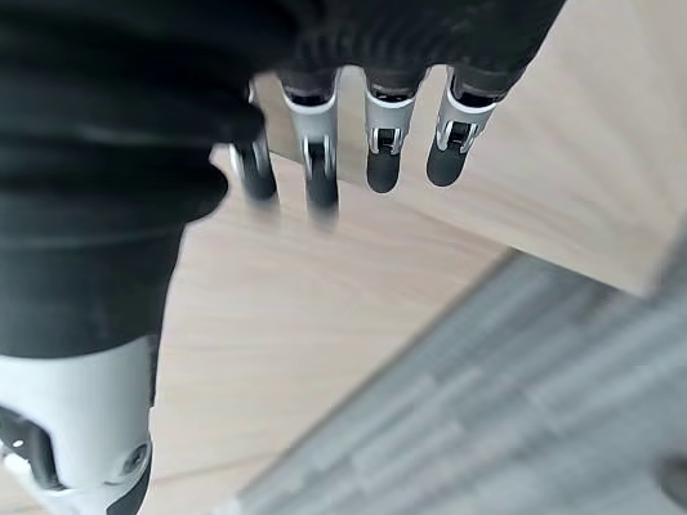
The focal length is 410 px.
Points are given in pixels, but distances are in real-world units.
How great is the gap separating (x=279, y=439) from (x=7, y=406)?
0.988 meters

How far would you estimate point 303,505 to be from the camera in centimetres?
101.6

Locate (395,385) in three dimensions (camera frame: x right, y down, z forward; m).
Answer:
(0.109, 0.276, 0.866)

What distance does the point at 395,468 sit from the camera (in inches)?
33.33

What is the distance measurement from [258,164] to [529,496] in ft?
2.447

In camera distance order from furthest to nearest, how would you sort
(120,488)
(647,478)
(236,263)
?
(647,478) > (236,263) > (120,488)

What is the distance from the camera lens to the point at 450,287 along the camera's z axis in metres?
0.747

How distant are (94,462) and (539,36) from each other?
0.380 ft

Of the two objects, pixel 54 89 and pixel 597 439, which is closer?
pixel 54 89

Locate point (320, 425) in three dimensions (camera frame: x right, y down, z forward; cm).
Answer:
(-6.0, 42.6, 100.2)

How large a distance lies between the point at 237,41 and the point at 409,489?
3.055 ft

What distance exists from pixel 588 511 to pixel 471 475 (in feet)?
0.600

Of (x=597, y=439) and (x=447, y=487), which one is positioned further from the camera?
(x=447, y=487)

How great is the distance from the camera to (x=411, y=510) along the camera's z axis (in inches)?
31.91

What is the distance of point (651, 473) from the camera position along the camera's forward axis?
577 millimetres

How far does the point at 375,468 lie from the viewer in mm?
878

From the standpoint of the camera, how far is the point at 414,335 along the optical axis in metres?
0.843

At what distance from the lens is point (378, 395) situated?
0.890 metres

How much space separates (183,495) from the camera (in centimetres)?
92.1

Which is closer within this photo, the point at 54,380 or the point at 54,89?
the point at 54,89

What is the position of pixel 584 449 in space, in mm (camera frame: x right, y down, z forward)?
(364, 293, 631)

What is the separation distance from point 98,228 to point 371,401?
919 mm

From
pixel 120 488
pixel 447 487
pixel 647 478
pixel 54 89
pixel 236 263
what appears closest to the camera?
pixel 54 89
